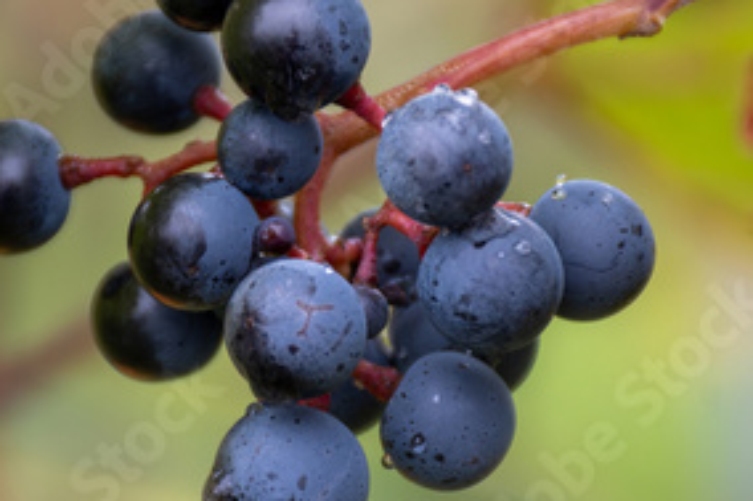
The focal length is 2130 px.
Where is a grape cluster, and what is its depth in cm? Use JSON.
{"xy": [287, 298], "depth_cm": 17.5}
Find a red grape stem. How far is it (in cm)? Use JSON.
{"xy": [133, 165], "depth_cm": 20.0}
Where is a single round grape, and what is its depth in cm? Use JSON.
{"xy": [287, 483], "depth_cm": 18.0}
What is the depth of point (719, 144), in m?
0.284
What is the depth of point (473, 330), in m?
0.178
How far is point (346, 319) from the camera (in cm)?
17.6
